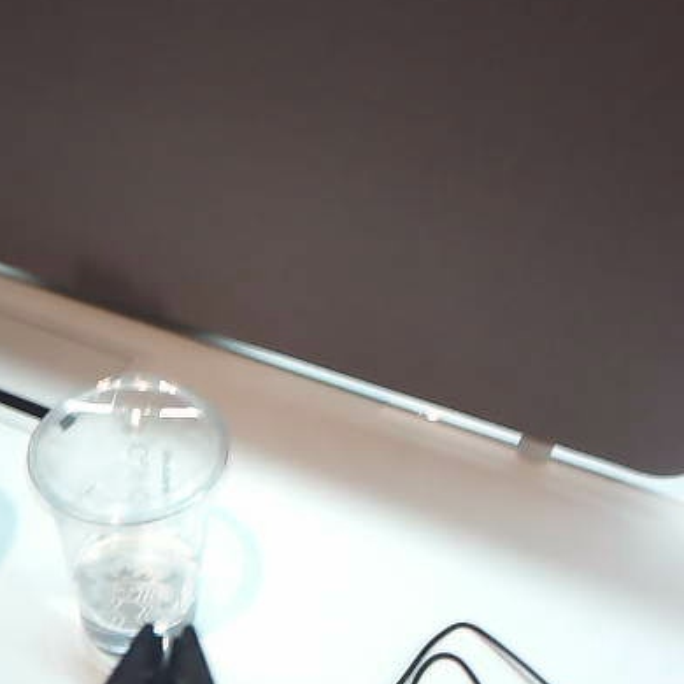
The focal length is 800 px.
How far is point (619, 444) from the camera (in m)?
0.542
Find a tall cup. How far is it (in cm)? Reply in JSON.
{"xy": [127, 493], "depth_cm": 36.2}
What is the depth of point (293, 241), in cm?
56.1
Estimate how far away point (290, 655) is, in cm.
45.9
